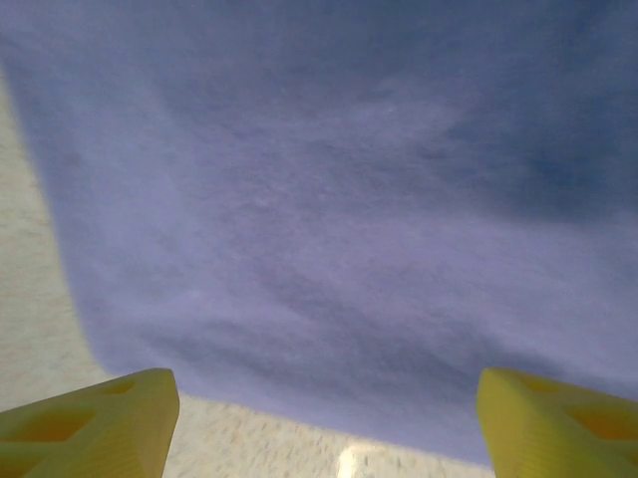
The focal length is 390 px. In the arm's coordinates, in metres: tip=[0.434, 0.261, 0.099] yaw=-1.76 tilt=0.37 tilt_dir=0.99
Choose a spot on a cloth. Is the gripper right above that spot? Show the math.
Cloth: pixel (331, 208)
Spot straight below the gripper: (388, 269)
Error right in the picture ≈ -0.024 m
Error up in the picture ≈ 0.025 m
Picture right, in the arm's axes = (cos(yaw), sin(yaw)) = (cos(-1.76), sin(-1.76)) = (-0.188, -0.982)
Picture up, in the arm's axes = (-sin(yaw), cos(yaw)) = (0.982, -0.188)
Move = error right × picture right + error up × picture up = -0.024 × (-0.188, -0.982) + 0.025 × (0.982, -0.188) = (0.029, 0.019) m
Target = tip + move = (0.434, 0.261) + (0.029, 0.019) = (0.463, 0.280) m
Distance to move = √(0.029² + 0.019²) = 0.035 m
Lined up (within 0.02 m)? 0.035 ≥ 0.02, so no
